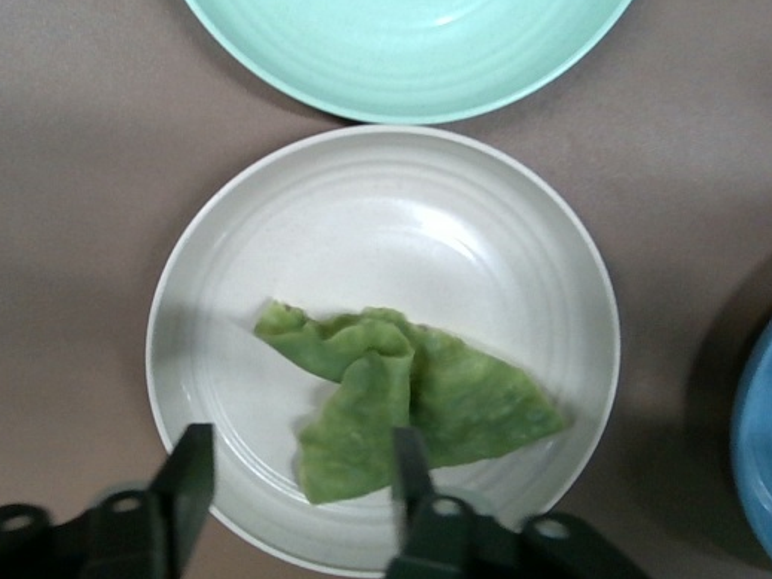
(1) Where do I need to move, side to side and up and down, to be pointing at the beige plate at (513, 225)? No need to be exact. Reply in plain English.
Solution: It needs 0.08 m to the right and 0.07 m up.
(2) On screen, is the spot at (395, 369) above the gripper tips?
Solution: Yes.
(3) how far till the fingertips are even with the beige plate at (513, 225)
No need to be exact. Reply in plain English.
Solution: 0.08 m along the approach axis.
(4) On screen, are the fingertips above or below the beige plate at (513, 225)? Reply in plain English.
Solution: The fingertips appear below the beige plate at (513, 225) in the shot.
